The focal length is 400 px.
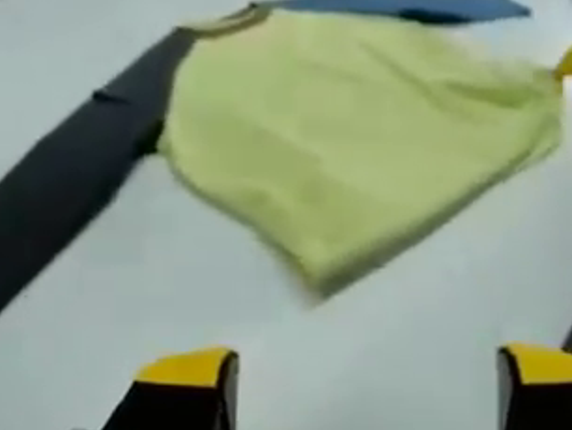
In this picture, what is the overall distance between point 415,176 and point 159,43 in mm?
333

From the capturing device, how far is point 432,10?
1.535ft

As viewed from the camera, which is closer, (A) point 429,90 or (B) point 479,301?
(B) point 479,301

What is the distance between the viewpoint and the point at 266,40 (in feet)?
1.354

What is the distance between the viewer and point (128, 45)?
426 millimetres

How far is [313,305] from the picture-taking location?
8.43 inches

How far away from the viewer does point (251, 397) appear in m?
0.182

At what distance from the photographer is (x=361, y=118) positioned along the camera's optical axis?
0.316m

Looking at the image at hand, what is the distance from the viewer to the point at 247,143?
294 millimetres

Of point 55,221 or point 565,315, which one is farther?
point 55,221

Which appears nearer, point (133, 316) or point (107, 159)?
point (133, 316)

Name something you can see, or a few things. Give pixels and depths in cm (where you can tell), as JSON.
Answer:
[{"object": "white table", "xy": [316, 344], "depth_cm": 19.9}, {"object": "blue sleeve", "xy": [400, 10], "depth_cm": 46.3}, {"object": "dark grey sleeve", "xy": [8, 242]}]

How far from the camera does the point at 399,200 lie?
0.248 meters

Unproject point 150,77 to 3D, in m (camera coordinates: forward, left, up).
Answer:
(0.367, 0.141, 0.132)

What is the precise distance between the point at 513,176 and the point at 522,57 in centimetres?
25.5

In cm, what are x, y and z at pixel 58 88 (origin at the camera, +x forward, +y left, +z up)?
(37.0, 25.6, 12.7)

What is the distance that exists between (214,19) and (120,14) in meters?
0.171

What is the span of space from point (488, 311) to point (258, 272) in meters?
0.135
